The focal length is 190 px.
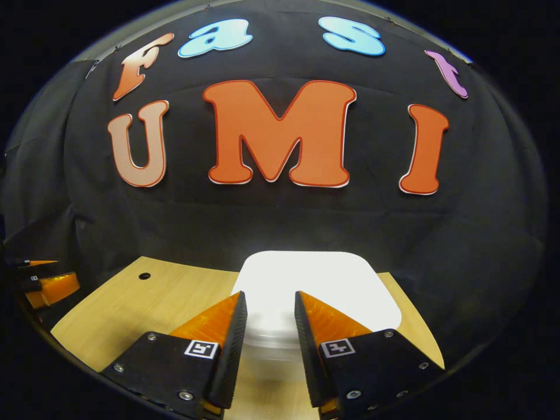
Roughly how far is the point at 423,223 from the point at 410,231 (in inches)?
2.19

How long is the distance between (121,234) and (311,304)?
807mm

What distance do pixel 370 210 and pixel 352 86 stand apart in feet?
1.175

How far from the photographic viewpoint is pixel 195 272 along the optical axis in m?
0.588

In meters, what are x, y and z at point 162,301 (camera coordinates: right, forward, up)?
(-0.349, 0.415, -0.314)

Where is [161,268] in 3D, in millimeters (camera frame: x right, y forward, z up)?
(-454, 582, -253)

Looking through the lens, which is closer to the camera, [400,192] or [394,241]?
[400,192]

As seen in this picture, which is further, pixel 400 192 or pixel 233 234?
pixel 233 234

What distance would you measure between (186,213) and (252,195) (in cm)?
21.1

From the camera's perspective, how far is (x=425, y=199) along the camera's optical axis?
424 mm

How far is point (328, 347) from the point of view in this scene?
0.206 feet

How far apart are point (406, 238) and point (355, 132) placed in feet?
1.315

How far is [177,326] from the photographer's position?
1.104 feet

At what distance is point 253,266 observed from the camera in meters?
0.257

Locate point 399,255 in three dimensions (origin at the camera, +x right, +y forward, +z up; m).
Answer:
(0.420, 0.534, -0.174)

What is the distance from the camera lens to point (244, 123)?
0.366m

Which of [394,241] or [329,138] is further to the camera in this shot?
[394,241]

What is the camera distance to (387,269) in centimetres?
56.7

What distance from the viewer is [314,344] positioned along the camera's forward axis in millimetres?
72

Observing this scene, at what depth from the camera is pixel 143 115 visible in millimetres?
350

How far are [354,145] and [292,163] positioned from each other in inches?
6.03
